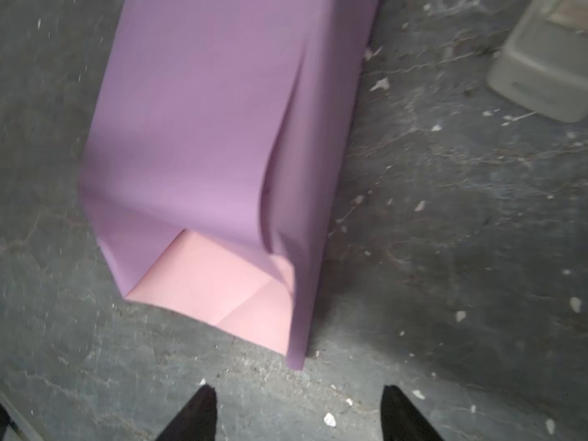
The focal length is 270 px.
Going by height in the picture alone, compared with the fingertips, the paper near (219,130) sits higher.
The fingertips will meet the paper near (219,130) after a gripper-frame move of 3 cm left, 8 cm up and 7 cm forward.
